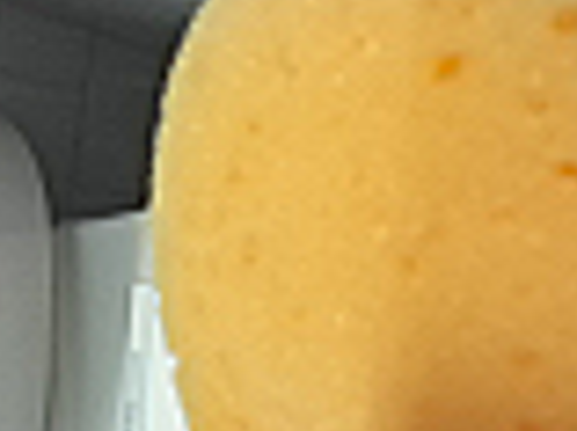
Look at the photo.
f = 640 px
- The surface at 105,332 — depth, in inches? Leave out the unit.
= 14.3
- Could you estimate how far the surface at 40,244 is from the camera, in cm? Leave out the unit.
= 38.7
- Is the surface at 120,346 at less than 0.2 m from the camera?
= No
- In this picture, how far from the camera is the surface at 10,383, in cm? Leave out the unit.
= 37.2
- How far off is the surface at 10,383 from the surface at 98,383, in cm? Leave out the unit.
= 5.1
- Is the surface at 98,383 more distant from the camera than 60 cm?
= No
